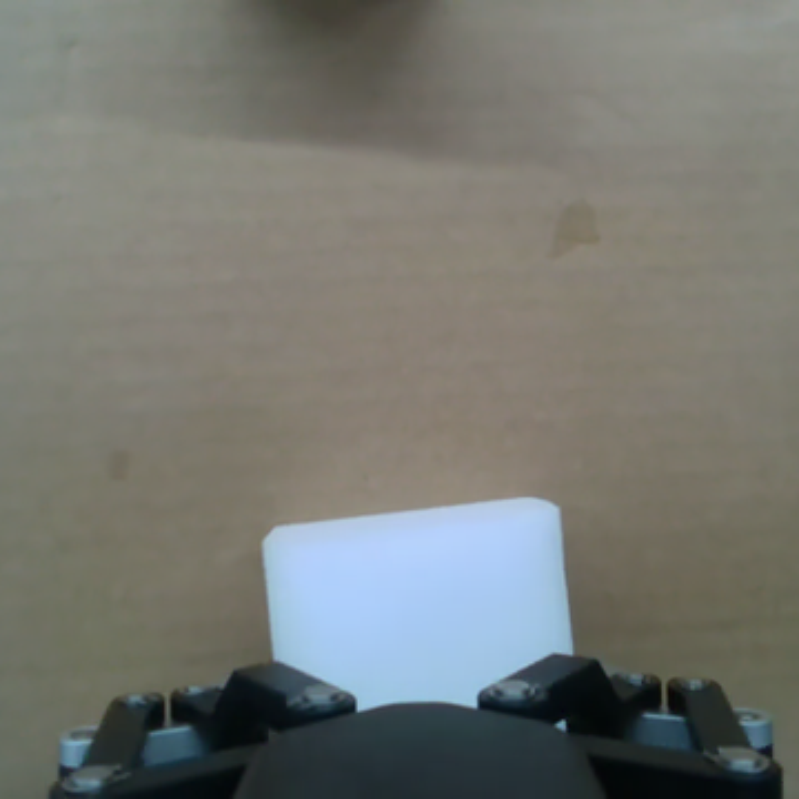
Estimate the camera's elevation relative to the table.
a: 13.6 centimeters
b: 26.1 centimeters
b
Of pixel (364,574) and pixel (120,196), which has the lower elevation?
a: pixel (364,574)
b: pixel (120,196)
b
